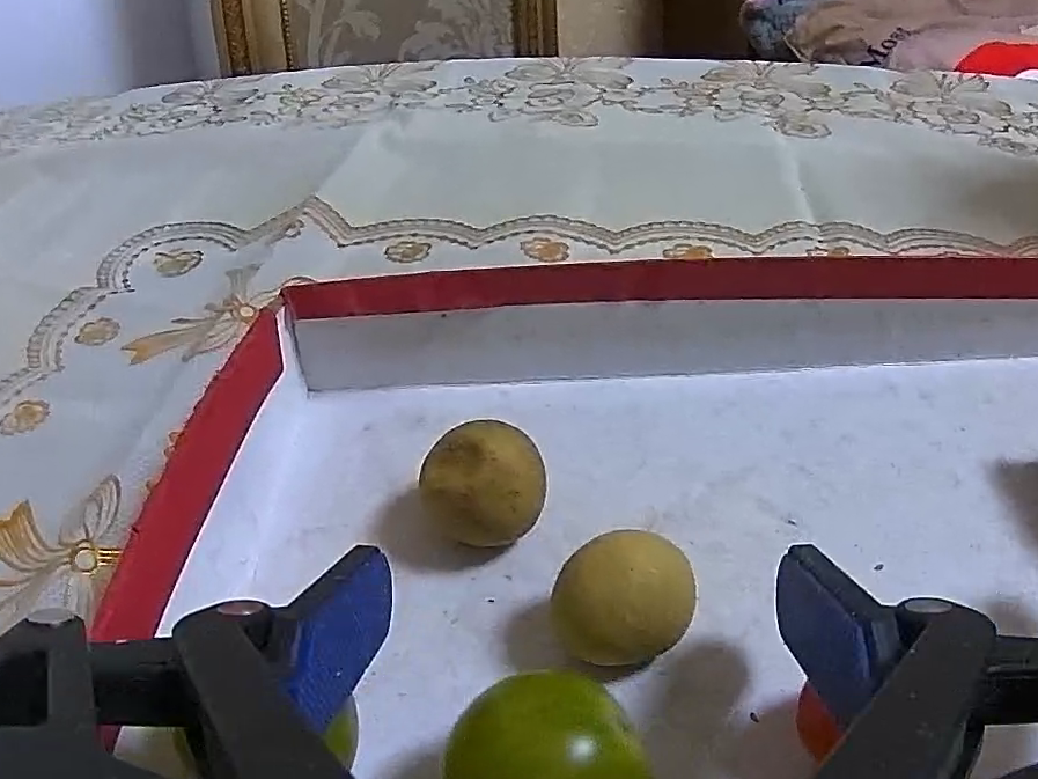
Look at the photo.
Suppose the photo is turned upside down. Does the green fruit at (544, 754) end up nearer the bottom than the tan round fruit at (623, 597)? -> no
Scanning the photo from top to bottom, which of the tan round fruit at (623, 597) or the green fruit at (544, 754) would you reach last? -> the green fruit
